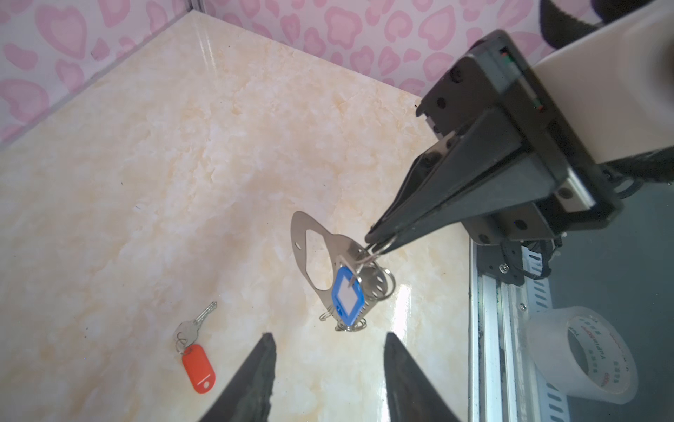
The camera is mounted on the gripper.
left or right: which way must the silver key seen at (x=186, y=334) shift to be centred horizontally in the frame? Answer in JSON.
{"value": "right"}
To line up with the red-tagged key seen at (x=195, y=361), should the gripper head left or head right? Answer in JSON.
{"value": "left"}
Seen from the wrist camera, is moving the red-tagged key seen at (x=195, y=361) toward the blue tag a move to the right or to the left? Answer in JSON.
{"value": "right"}
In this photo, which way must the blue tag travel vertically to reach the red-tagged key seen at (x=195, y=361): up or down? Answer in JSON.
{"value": "down"}
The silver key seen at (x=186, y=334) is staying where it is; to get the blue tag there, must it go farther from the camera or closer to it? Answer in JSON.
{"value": "farther"}
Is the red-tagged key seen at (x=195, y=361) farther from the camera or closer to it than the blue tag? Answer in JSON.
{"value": "farther"}
